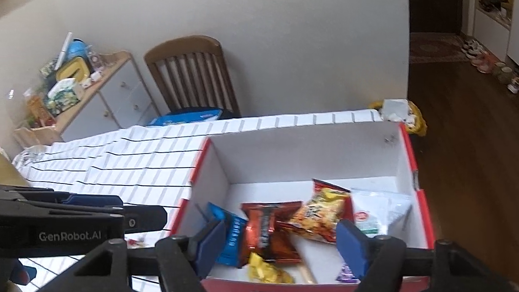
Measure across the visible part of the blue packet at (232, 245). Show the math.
Actual size ≈ 7.6 cm
Endpoints: (227, 211), (235, 266)
Size in the image = √((235 − 227)² + (266 − 211)²) = 56 px
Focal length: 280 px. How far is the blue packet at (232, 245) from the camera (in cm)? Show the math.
Depth = focal length × actual size / size in the image = 280 × 7.6 / 56 = 38.0 cm
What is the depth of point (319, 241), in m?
0.368
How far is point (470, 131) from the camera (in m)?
1.451
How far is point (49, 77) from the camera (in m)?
0.904
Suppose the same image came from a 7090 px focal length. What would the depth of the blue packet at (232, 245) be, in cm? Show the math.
Depth = focal length × actual size / size in the image = 7090 × 7.6 / 56 = 962.2 cm
